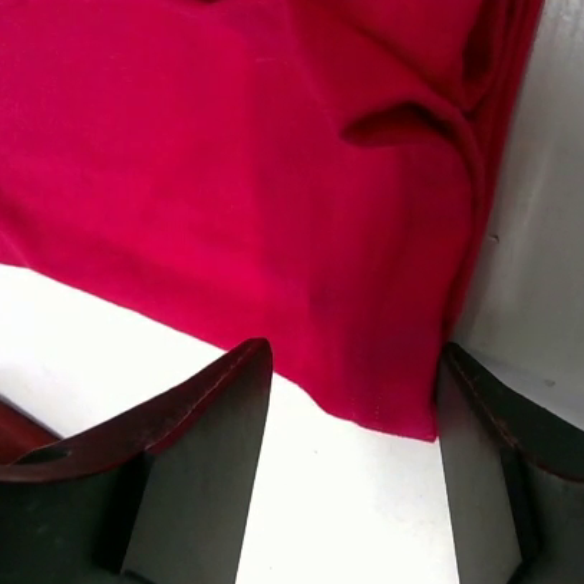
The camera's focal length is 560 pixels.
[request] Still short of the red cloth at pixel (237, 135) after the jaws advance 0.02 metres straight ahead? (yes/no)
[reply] Yes.
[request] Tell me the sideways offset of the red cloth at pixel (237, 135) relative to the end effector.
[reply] Left by 30 millimetres.
